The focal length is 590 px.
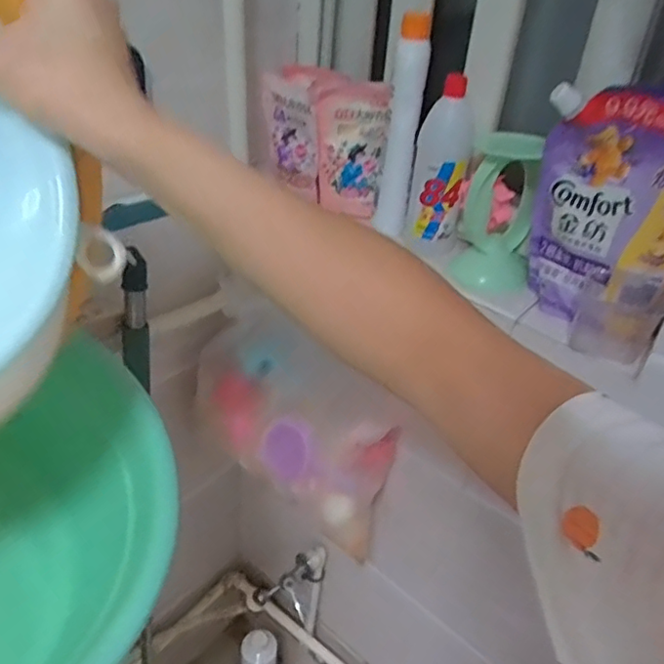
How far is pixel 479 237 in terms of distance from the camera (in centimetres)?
68.0

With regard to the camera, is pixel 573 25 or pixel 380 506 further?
pixel 380 506

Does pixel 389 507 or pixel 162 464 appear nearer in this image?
pixel 162 464

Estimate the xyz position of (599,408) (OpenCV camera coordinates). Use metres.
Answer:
(0.128, 0.037, 0.283)

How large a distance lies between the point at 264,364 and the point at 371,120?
35.4 cm

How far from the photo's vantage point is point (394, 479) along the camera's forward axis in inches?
33.84

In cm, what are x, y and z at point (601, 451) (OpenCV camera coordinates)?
(11.8, 5.3, 25.9)

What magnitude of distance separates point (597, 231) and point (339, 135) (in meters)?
0.35

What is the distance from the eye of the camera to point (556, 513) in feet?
0.87

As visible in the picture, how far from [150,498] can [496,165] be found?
46.7cm

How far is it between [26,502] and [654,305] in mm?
619

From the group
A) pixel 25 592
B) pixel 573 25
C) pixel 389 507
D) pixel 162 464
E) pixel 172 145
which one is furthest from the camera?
pixel 389 507

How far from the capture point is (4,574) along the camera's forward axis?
515 mm

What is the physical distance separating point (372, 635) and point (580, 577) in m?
0.96

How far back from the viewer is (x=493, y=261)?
2.253ft

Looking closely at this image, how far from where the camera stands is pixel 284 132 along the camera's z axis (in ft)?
2.58

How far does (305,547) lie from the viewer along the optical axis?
1131 mm

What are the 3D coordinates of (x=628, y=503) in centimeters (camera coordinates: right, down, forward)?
(12.2, 7.1, 24.3)

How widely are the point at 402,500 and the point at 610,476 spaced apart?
0.65 m

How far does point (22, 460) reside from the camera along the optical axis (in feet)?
1.79

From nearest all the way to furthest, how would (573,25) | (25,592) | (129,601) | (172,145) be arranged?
(172,145) < (129,601) < (25,592) < (573,25)

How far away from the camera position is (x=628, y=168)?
57.3 cm

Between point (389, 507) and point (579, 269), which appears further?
point (389, 507)
